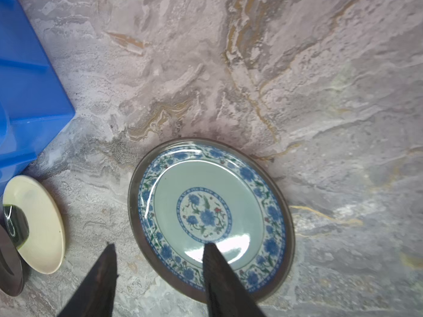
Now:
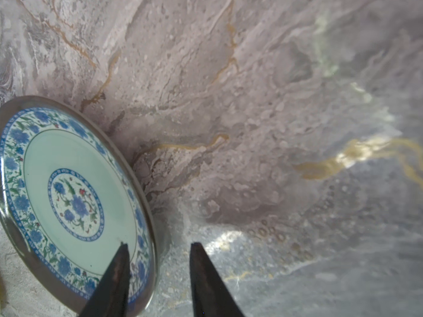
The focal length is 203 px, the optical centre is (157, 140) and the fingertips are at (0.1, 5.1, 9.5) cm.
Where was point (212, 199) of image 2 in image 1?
[330, 252]
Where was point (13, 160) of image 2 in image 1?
[159, 166]
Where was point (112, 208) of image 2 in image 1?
[241, 231]
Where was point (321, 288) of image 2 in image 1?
out of view
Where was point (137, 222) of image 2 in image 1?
[264, 247]
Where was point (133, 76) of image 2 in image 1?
[306, 160]
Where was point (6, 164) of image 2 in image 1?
[152, 167]
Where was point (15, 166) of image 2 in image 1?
[158, 169]
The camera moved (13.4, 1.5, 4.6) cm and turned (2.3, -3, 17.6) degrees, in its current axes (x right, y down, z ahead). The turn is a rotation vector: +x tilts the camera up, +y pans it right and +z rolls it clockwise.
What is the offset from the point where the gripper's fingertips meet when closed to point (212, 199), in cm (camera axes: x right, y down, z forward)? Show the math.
Same point in image 1: (330, 252)
Lens distortion: small
Without the rotation = (330, 252) rotated by (-2.3, 3, -17.6) degrees = (382, 205)
Parallax in x = 382 - 212 = 170 px
Pixels from centre = 382 - 157 = 225 px
Depth = (focal length * move right - pixels from centre * move ahead) / parallax = (203 * 13.4 - 225 * 4.6) / 170 = (2720.2 - 1035) / 170 = 1685.2 / 170 = 9.9 cm
Right of the camera: about 2.7 cm
Down from the camera: about 2.7 cm
Offset = (right, down, depth) - fingertips = (2.7, 2.7, 9.9) - (0.1, 5.1, 9.5) = (2.6, -2.4, 0.4) cm
Between the fingers? no
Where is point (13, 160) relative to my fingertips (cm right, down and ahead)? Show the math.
Same point in image 1: (159, 166)
Lens distortion: small
Without the rotation = (159, 166) rotated by (-2.3, 3, -17.6) degrees = (179, 171)
Parallax in x = 179 - 13 = 166 px
Pixels from centre = 179 - 157 = 22 px
Depth = (focal length * move right - pixels from centre * move ahead) / parallax = (203 * 13.4 - 22 * 4.6) / 166 = (2720.2 - 101.2) / 166 = 2619 / 166 = 15.8 cm
Right of the camera = (x - centre x) * depth / focal length = (13 - 157) * 15.8 / 203 = -11.2 cm
Down from the camera = (y - centre y) * depth / focal length = (160 - 140) * 15.8 / 203 = 1.6 cm
Offset = (right, down, depth) - fingertips = (-11.2, 1.6, 15.8) - (0.1, 5.1, 9.5) = (-11.3, -3.5, 6.3) cm
Between the fingers? no
